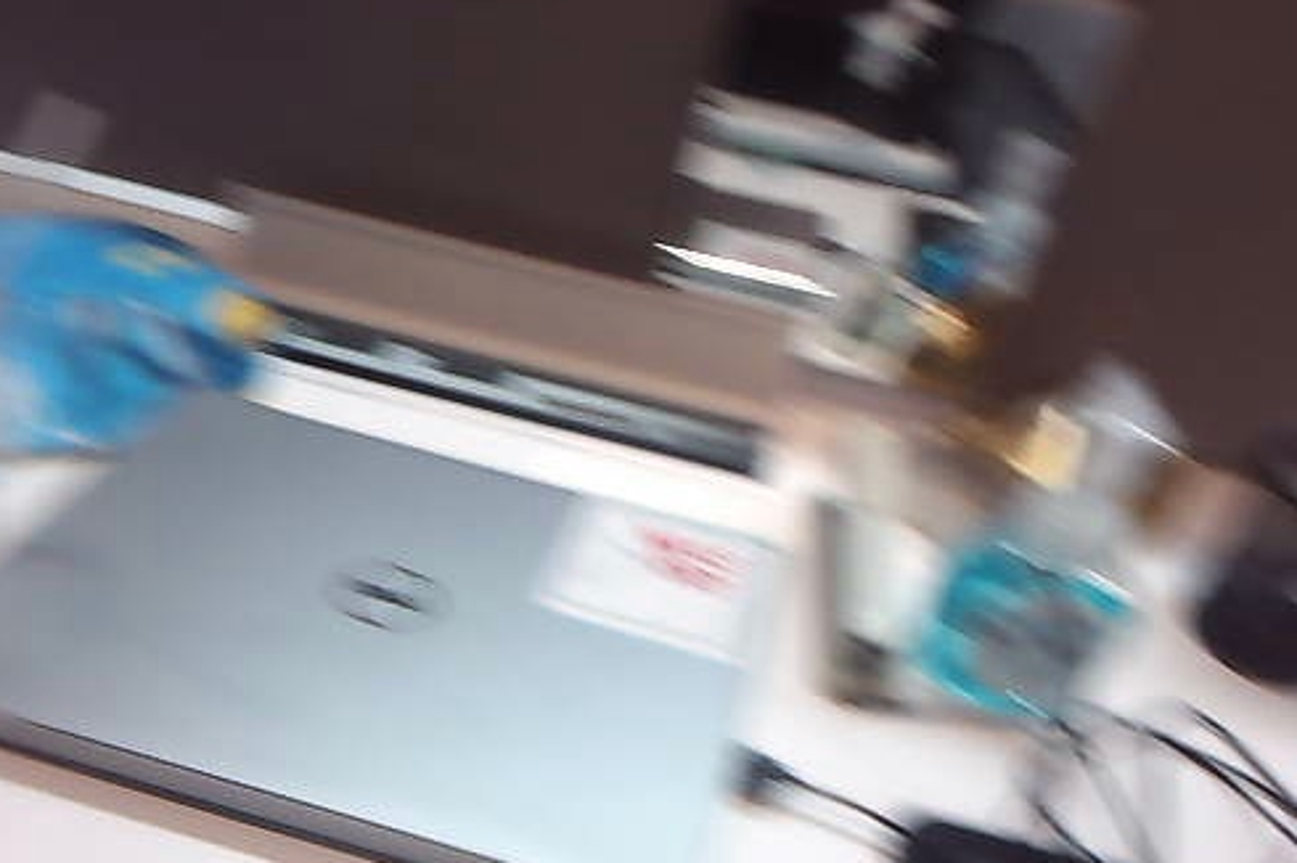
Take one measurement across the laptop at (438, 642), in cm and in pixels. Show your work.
Physical size ≈ 31.2 cm
Endpoints: (43, 524), (738, 732)
Apparent size = √((738 - 43)² + (732 - 524)²) = 725 px
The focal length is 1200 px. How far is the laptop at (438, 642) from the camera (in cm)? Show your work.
Distance from the camera = focal length · physical size / apparent size = 1200 · 31.2 / 725 = 51.6 cm
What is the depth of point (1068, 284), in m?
0.715
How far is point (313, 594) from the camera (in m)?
0.516
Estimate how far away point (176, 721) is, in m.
0.448
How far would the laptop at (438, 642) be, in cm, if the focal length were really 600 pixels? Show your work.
Distance from the camera = focal length · physical size / apparent size = 600 · 31.2 / 725 = 25.8 cm
